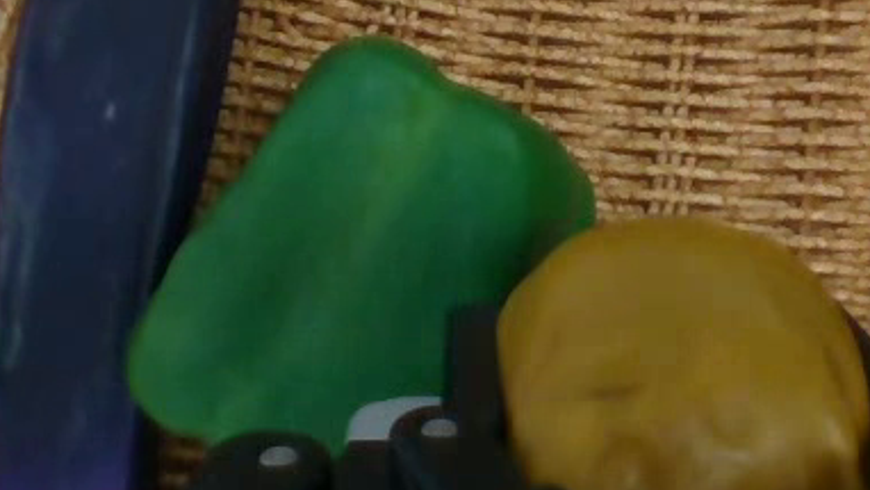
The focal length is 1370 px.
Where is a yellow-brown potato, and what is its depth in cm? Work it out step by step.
Pixel: (686, 384)
Endpoints: (511, 428), (863, 386)
Apparent size = √((863 - 511)² + (428 - 386)²) = 354 px
Actual size ≈ 4.0 cm
Depth = focal length · actual size / apparent size = 1370 · 4.0 / 354 = 15.5 cm
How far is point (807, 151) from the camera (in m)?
0.253
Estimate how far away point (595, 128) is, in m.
0.257
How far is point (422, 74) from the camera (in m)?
0.208
